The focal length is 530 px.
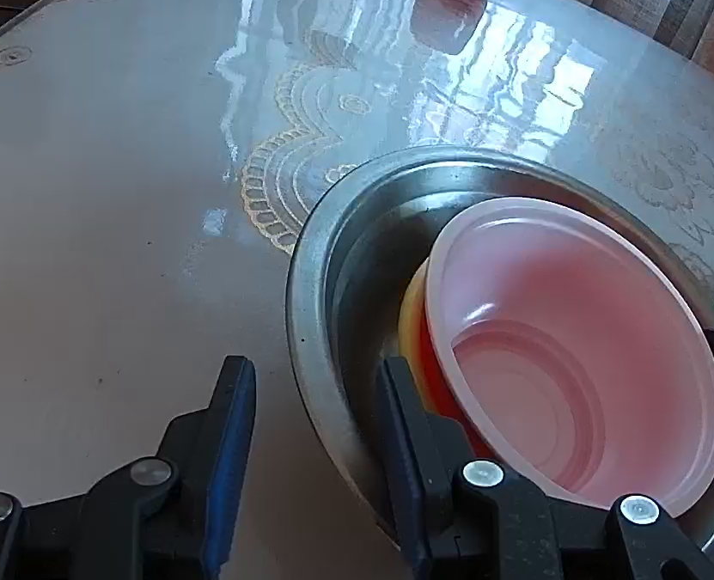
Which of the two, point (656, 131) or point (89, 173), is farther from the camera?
point (656, 131)

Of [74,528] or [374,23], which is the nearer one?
[74,528]

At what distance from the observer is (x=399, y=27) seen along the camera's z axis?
1.359 ft

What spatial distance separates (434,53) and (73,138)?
29.2cm

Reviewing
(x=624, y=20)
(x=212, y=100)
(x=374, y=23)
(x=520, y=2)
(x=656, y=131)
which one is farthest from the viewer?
(x=624, y=20)

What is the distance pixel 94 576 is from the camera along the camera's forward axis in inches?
2.13

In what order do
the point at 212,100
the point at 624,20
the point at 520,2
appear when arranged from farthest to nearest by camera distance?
the point at 624,20 > the point at 520,2 > the point at 212,100

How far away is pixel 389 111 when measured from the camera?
31.1 centimetres

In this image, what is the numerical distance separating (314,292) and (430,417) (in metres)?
0.052

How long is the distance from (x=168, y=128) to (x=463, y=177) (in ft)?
0.492

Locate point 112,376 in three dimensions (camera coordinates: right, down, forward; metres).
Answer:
(-0.079, 0.030, 0.158)

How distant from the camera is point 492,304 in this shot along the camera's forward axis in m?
0.179

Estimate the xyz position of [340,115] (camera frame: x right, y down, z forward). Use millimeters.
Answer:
(-9, -100, 291)

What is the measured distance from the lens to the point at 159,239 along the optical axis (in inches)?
7.81

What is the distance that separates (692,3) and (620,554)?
1324 mm

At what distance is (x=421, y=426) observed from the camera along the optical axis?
92 millimetres

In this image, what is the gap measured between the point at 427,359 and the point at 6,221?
0.573ft

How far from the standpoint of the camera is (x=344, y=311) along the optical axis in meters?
0.156

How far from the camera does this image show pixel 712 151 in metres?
0.482

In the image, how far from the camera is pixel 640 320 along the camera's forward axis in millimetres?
168

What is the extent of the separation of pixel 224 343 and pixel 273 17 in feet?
0.954

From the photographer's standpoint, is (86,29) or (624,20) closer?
(86,29)

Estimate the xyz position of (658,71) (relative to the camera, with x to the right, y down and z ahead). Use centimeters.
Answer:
(44.9, -30.1, 62.9)
